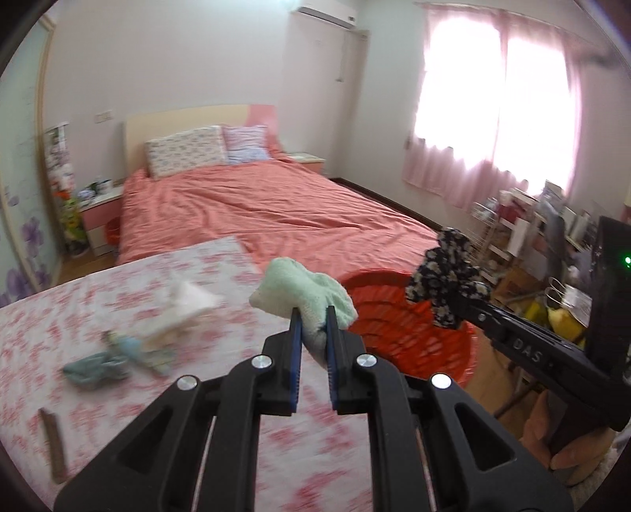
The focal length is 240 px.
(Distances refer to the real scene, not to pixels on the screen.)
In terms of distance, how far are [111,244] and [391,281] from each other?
182.5 centimetres

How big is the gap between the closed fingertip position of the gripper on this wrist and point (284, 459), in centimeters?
16.2

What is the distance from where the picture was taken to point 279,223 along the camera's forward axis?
111.3 centimetres

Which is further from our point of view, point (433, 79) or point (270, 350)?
point (433, 79)

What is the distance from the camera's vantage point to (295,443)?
0.602ft

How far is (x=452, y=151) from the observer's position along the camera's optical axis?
6.309 feet

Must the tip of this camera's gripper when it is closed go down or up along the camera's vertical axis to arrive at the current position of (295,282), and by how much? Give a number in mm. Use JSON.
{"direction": "up", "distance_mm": 21}

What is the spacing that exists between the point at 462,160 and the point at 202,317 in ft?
7.98

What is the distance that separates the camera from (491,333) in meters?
0.11

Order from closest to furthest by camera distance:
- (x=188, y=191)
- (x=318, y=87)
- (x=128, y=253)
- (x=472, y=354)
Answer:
(x=472, y=354) < (x=128, y=253) < (x=188, y=191) < (x=318, y=87)

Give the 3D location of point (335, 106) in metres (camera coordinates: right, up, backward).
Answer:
(0.262, 1.878, -2.582)

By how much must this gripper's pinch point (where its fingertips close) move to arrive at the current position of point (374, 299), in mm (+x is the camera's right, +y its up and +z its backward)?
(121, -50, -340)

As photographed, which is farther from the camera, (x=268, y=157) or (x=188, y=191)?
(x=268, y=157)

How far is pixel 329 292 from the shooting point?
0.439ft

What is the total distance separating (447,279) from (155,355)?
32.4cm

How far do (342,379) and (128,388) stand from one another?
0.903 ft

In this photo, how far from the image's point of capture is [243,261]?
41.7 cm

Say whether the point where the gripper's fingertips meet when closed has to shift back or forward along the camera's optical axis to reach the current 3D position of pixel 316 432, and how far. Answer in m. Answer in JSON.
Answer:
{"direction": "forward", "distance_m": 0.066}

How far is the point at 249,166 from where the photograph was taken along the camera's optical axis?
1837 mm

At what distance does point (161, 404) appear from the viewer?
52 millimetres

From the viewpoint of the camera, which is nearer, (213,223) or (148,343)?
(148,343)

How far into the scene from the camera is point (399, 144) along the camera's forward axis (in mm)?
2412

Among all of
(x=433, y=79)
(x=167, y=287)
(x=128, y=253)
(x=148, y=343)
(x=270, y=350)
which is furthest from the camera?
(x=433, y=79)

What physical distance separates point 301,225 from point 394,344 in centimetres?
75.1

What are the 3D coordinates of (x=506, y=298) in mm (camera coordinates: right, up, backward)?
(1525, -328, -1458)

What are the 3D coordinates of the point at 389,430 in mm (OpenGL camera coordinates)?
(19, -44, -47)

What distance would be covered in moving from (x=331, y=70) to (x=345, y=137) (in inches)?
37.20
